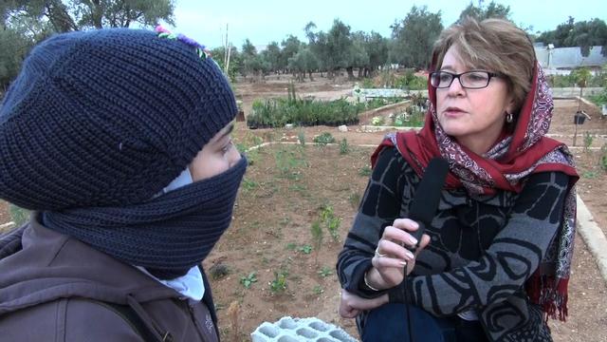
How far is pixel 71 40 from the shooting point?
0.95 m

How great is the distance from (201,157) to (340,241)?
10.5ft

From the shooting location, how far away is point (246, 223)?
454cm

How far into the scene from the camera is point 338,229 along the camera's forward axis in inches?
172

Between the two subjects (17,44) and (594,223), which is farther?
(17,44)

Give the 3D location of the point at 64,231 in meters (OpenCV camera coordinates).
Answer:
(-0.47, 0.12, 0.93)

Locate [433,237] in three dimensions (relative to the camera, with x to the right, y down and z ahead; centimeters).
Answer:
(49, 25, 178)

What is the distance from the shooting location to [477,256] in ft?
5.72

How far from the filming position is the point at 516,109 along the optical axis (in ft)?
5.94

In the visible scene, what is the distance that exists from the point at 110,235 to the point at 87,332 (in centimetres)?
20

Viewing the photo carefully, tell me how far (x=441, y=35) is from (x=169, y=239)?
4.64ft

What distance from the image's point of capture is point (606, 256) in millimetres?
3686

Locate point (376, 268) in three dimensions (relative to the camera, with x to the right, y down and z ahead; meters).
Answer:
(0.24, 0.32, 1.58)

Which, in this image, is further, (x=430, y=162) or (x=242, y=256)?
(x=242, y=256)

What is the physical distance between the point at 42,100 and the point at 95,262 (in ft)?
1.04

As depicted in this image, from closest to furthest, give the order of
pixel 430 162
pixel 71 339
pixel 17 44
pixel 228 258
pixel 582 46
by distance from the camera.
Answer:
1. pixel 71 339
2. pixel 430 162
3. pixel 228 258
4. pixel 17 44
5. pixel 582 46

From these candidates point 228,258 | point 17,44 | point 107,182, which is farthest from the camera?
point 17,44

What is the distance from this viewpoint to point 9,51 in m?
23.5

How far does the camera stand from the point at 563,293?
1.80 meters

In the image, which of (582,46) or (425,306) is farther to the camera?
(582,46)

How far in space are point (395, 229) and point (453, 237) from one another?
476mm

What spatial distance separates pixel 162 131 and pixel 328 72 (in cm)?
4505

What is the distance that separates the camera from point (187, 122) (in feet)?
3.22
